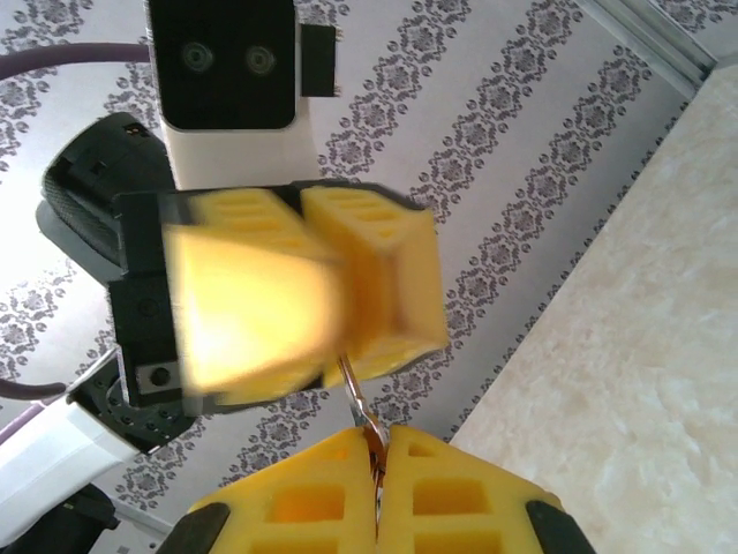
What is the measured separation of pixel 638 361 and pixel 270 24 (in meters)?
0.44

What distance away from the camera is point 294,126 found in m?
0.15

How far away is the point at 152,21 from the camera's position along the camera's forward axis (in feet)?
0.41

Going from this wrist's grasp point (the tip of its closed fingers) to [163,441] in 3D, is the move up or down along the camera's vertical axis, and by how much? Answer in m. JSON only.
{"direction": "down", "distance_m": 0.055}

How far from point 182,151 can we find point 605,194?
0.68 meters

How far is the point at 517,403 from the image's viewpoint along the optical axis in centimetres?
56.3

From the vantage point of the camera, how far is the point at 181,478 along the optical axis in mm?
704

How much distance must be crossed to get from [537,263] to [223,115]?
0.62 m

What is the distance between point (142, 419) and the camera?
24.2cm

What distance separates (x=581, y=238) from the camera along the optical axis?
0.69 metres

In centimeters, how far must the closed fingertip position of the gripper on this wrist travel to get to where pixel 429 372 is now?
63.3

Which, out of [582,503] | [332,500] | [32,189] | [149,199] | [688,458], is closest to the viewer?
[332,500]

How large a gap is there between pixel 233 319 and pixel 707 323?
44.2cm

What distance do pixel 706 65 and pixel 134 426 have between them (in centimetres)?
79.4

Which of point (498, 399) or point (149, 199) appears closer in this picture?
point (149, 199)

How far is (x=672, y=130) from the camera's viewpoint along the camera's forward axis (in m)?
0.59

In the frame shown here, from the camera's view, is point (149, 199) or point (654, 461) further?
point (654, 461)

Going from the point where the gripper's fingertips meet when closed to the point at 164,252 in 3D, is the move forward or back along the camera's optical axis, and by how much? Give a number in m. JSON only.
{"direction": "forward", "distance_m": 0.042}

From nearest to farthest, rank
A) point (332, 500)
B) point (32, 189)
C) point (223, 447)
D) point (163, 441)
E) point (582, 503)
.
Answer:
1. point (332, 500)
2. point (163, 441)
3. point (582, 503)
4. point (32, 189)
5. point (223, 447)

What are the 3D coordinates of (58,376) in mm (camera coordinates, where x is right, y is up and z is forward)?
(-440, -134, 635)

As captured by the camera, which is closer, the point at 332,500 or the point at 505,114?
the point at 332,500

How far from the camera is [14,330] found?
616mm

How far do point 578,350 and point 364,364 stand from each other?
0.49 meters

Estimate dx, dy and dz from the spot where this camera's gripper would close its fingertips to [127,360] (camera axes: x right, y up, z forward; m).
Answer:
(-0.076, 0.011, 0.048)

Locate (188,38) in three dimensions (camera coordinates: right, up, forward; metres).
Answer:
(-0.053, 0.071, 0.131)

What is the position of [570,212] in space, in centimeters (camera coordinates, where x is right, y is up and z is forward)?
(30.2, 10.3, 67.8)

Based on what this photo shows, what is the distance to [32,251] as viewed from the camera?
0.60m
